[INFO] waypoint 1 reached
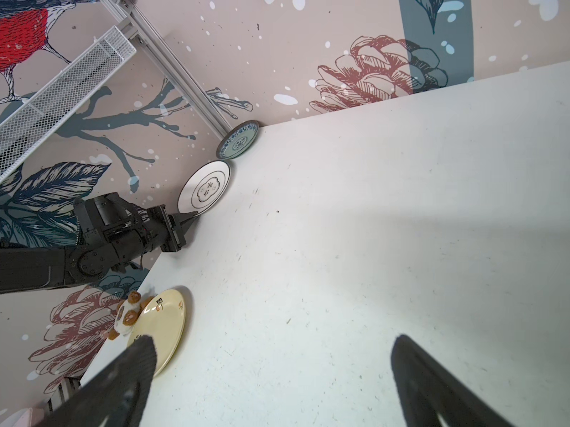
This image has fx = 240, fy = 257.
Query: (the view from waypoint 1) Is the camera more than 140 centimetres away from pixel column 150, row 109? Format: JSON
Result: {"estimate": false}
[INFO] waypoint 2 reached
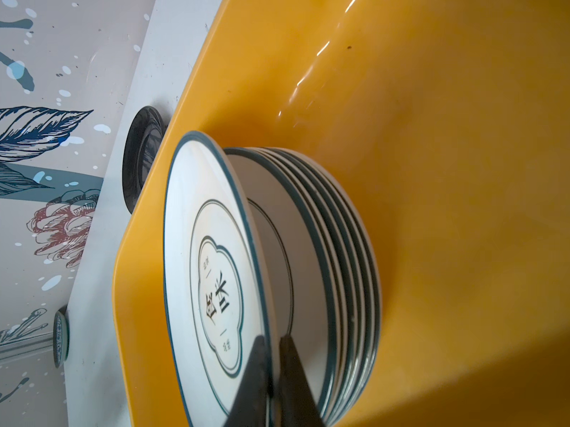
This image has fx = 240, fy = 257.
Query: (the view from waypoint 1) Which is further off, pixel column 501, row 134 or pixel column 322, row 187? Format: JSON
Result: {"estimate": "pixel column 322, row 187"}
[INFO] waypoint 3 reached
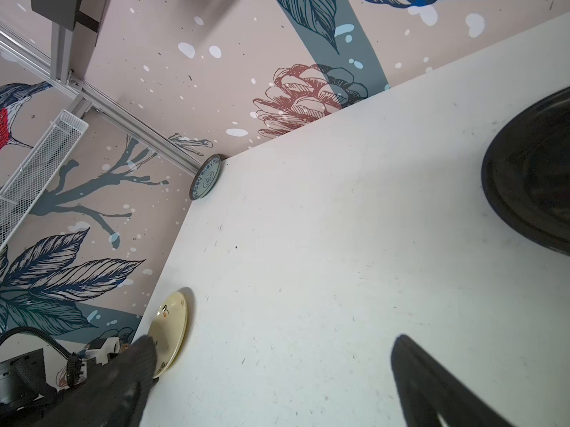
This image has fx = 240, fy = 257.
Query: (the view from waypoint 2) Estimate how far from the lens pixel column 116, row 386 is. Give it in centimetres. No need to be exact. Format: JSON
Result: {"estimate_cm": 42}
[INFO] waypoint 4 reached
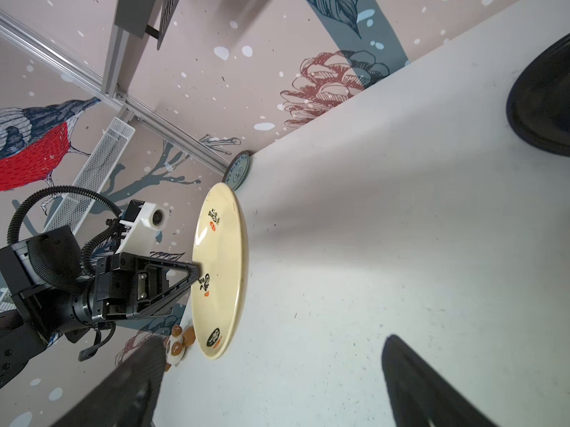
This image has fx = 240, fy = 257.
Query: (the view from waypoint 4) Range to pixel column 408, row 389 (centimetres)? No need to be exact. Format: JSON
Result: {"estimate_cm": 8}
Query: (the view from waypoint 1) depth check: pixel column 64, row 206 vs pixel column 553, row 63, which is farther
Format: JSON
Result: {"estimate": "pixel column 64, row 206"}
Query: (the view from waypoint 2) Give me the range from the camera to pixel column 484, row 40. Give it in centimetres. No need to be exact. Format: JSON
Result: {"estimate_cm": 12}
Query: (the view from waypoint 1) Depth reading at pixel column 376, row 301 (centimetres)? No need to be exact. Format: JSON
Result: {"estimate_cm": 29}
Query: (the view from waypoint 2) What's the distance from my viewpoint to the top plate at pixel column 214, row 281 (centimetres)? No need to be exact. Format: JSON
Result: {"estimate_cm": 15}
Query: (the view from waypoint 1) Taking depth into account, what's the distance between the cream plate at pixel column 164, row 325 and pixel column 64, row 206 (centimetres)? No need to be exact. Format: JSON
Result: {"estimate_cm": 34}
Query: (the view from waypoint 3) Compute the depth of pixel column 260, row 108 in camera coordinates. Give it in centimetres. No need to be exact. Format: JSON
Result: {"estimate_cm": 52}
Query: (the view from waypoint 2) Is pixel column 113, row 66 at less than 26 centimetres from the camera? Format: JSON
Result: {"estimate": false}
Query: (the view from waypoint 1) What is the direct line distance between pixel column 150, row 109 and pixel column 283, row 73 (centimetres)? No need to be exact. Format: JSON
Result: {"estimate_cm": 37}
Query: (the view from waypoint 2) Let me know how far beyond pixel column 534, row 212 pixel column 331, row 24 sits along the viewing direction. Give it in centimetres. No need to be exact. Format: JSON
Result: {"estimate_cm": 5}
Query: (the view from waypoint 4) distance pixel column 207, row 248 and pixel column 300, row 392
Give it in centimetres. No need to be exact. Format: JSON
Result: {"estimate_cm": 22}
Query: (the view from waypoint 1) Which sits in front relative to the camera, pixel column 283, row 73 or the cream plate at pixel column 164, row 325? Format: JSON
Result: {"estimate": "cream plate at pixel column 164, row 325"}
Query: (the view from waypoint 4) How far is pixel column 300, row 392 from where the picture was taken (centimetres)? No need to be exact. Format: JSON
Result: {"estimate_cm": 32}
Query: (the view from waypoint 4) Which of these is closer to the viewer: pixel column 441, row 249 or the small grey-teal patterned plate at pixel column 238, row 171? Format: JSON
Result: {"estimate": "pixel column 441, row 249"}
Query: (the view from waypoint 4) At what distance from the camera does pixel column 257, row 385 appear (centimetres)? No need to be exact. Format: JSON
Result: {"estimate_cm": 38}
